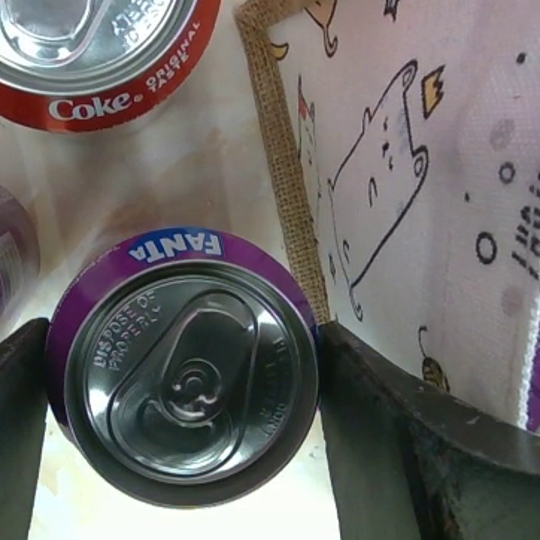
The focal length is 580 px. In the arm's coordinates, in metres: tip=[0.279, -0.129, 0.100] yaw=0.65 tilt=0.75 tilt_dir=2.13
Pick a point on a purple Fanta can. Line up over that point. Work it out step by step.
Purple Fanta can: at (184, 367)
Where the gripper would land: (187, 338)
Offset right in the image ≈ -0.002 m
Offset up in the image ≈ 0.000 m
Image right, in the arm's axes = (cos(yaw), sin(yaw)) = (cos(0.65), sin(0.65)) = (0.796, 0.605)
Image up, in the arm's axes = (-sin(yaw), cos(yaw)) = (-0.605, 0.796)
Move = offset right × image right + offset up × image up = -0.002 × (0.796, 0.605) + 0.000 × (-0.605, 0.796) = (-0.002, -0.001) m
New position = tip + move = (0.279, -0.129) + (-0.002, -0.001) = (0.277, -0.130) m
Length of the move = √((-0.002)² + (-0.001)²) = 0.002 m
Lined up already (within 0.02 m)? 0.002 < 0.02, so yes
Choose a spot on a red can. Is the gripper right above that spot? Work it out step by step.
Red can: at (67, 15)
Where the gripper would land: (187, 338)
Offset right in the image ≈ -0.024 m
Offset up in the image ≈ 0.069 m
Image right, in the arm's axes = (cos(yaw), sin(yaw)) = (cos(0.65), sin(0.65)) = (0.796, 0.605)
Image up, in the arm's axes = (-sin(yaw), cos(yaw)) = (-0.605, 0.796)
Move = offset right × image right + offset up × image up = -0.024 × (0.796, 0.605) + 0.069 × (-0.605, 0.796) = (-0.061, 0.040) m
New position = tip + move = (0.279, -0.129) + (-0.061, 0.040) = (0.218, -0.089) m
Length of the move = √((-0.061)² + 0.040²) = 0.073 m
Lined up (within 0.02 m)? 0.073 ≥ 0.02, so no
